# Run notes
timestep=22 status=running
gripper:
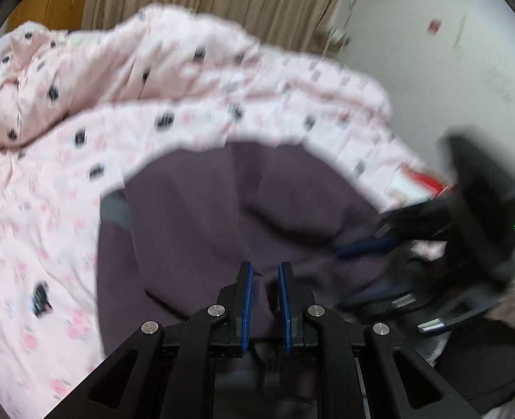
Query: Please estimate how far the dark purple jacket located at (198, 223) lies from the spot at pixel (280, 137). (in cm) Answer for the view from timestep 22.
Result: Close to 26.8 cm.
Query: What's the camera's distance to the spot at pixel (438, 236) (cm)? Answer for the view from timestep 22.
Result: The spot at pixel (438, 236) sits about 13.2 cm away.
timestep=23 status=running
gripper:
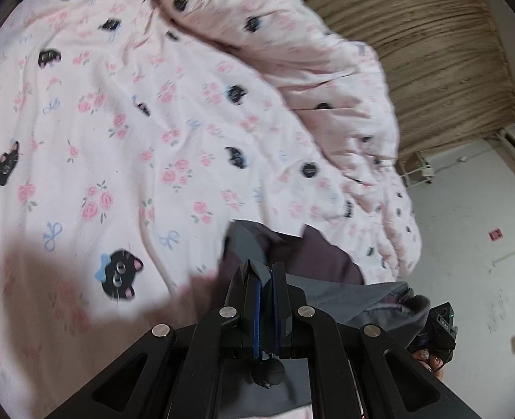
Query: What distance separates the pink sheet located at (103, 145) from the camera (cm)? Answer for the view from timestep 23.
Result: It's roughly 12.7 cm from the lens.
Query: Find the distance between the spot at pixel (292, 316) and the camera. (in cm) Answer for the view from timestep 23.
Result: Roughly 7.4 cm from the viewpoint.
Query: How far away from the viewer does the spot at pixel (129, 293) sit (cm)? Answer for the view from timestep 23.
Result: Approximately 11.2 cm.
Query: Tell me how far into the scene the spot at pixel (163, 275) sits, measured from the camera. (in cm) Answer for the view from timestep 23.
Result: That's 13.3 cm.
